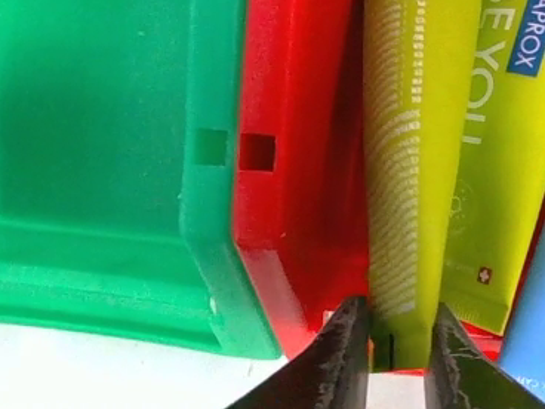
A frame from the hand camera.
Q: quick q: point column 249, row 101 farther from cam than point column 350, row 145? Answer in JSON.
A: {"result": false}
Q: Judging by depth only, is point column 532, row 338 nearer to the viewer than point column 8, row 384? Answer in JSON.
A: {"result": true}
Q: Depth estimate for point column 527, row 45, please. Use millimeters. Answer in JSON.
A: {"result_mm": 141}
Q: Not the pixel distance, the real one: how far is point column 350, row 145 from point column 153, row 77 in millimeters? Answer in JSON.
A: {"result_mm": 83}
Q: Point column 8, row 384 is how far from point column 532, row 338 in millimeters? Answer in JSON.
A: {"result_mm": 182}
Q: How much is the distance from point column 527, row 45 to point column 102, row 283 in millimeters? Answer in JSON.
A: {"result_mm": 123}
